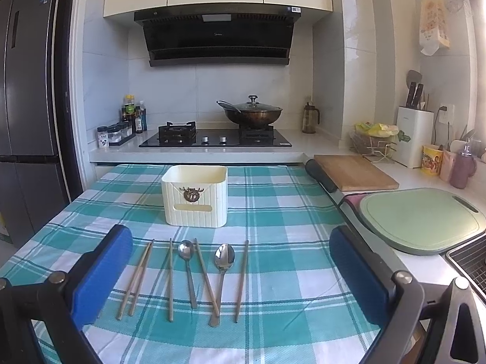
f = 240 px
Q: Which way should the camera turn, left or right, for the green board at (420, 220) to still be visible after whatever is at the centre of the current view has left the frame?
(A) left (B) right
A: (B) right
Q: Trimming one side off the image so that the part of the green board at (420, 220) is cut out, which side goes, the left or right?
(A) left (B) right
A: (B) right
